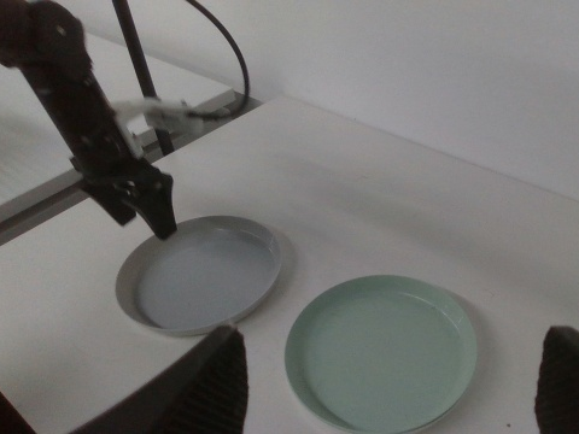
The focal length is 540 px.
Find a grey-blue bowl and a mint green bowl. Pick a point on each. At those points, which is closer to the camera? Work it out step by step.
Grey-blue bowl: at (203, 276), depth ≈ 64.0 cm
Mint green bowl: at (380, 351), depth ≈ 53.9 cm
Depths: 53.9 < 64.0
Closer to the camera: mint green bowl
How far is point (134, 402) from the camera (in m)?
0.084
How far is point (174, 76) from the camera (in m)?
1.095
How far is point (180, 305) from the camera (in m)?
0.607
